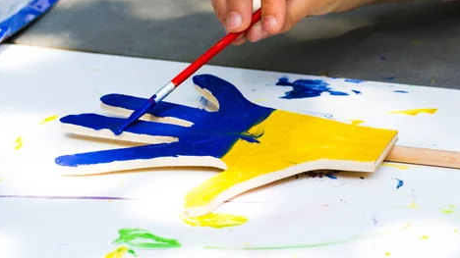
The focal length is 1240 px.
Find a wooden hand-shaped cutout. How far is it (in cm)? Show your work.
Pixel: (224, 142)
Edges: (65, 128), (389, 148)
Size in pixels = sqrt((389 - 65)^2 + (148 - 128)^2) = 325 px
Physical size ≈ 15.7 cm
Distance from the camera = focal length * physical size / size in pixels = 1240 * 15.7 / 325 = 59.9 cm
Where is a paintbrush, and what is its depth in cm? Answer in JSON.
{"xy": [253, 22], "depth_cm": 61.3}
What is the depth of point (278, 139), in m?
0.604
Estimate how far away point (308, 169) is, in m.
0.586
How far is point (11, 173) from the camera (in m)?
0.593
